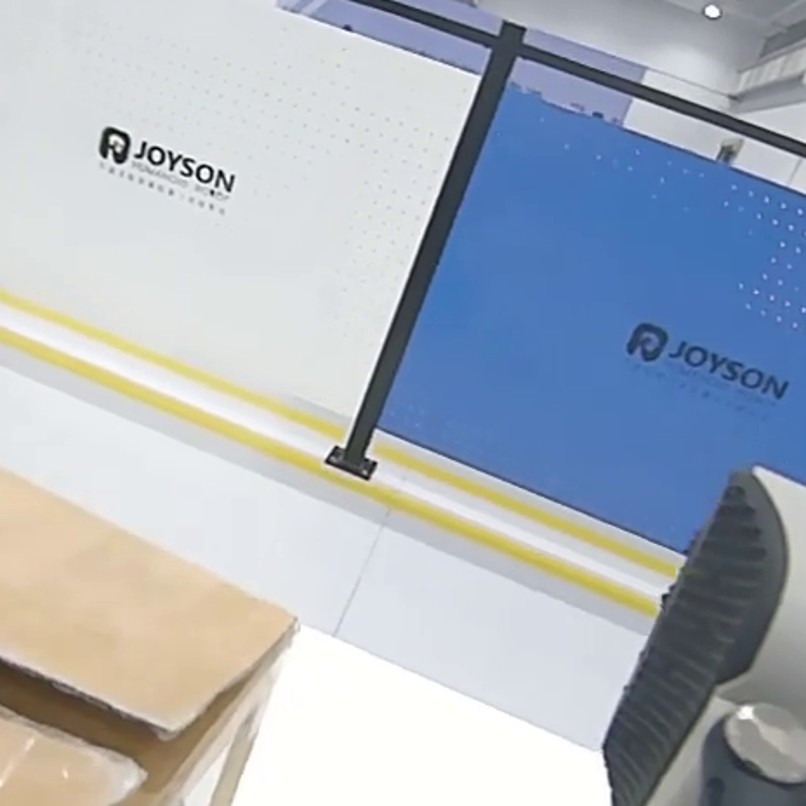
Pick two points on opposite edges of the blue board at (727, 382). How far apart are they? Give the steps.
Physical size ≈ 92.9 cm
Opposite edges: (666, 544), (800, 195)
Size in pixels = √((800 − 666)² + (544 − 195)²) = 374 px
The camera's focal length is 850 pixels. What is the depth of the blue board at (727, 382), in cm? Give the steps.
Depth = focal length × physical size ÷ size in pixels = 850 × 92.9 ÷ 374 = 211.1 cm
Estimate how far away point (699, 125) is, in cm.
210.7
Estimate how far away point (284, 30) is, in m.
2.083
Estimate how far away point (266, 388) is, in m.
2.452
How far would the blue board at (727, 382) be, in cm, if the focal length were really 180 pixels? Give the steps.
Depth = focal length × physical size ÷ size in pixels = 180 × 92.9 ÷ 374 = 44.7 cm
